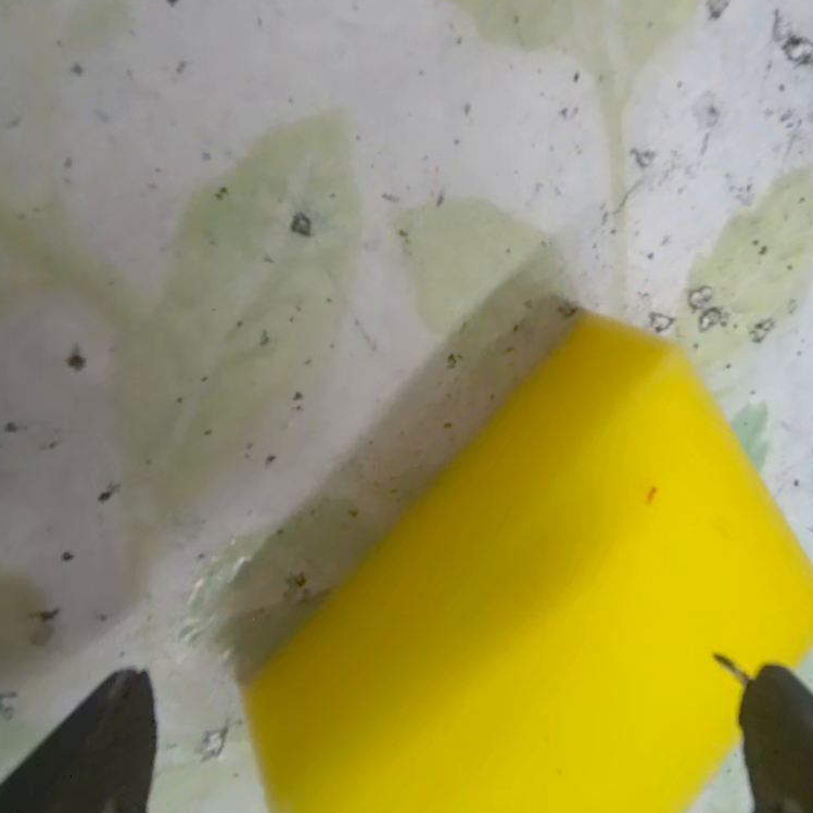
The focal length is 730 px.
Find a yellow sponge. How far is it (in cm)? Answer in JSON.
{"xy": [496, 714], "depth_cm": 11.1}
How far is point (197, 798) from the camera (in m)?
0.12
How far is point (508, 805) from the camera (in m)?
0.12
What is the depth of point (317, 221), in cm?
11.2
